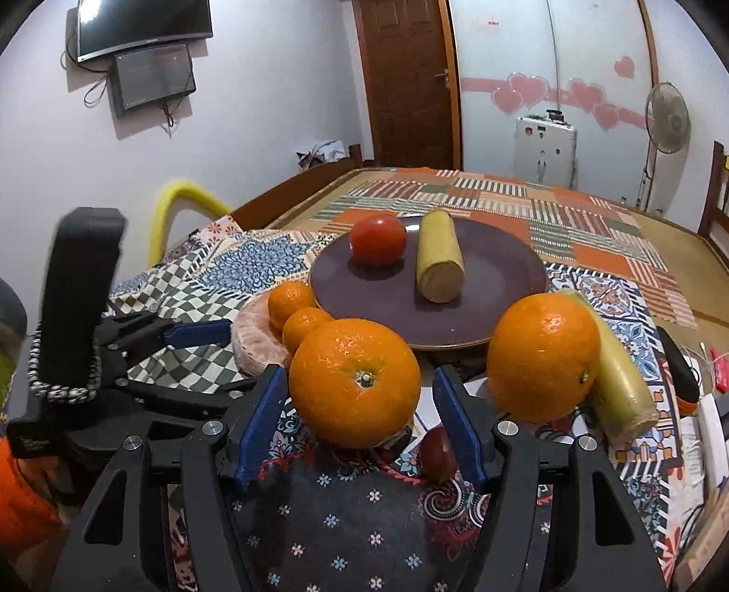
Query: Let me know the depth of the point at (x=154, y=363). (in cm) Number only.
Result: 19.5
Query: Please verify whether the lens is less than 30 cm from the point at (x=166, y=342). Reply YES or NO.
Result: YES
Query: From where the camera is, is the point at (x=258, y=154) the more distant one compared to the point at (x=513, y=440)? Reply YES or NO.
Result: YES
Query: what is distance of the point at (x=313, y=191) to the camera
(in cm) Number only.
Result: 106.4
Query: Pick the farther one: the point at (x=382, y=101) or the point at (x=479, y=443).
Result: point at (x=382, y=101)
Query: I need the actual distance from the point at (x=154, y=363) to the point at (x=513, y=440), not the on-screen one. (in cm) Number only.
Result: 25.5
